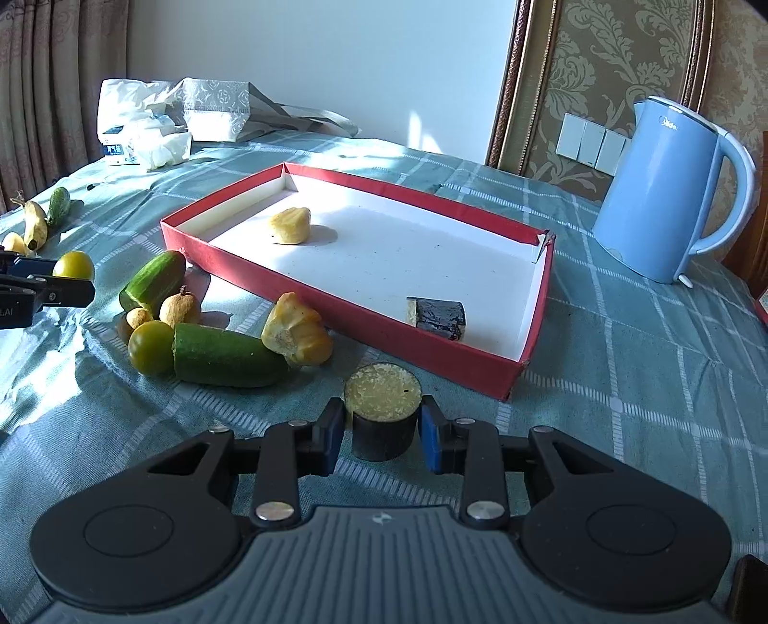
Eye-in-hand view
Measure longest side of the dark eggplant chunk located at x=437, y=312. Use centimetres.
Roughly 3.6 centimetres.

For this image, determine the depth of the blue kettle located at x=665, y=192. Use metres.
Roughly 0.319 metres.

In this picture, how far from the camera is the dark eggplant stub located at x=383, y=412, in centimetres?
Roughly 13.0 centimetres.

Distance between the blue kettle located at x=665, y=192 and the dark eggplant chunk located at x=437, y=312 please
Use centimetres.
Roughly 36.9 centimetres.

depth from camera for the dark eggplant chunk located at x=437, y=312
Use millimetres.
Roughly 213 millimetres.

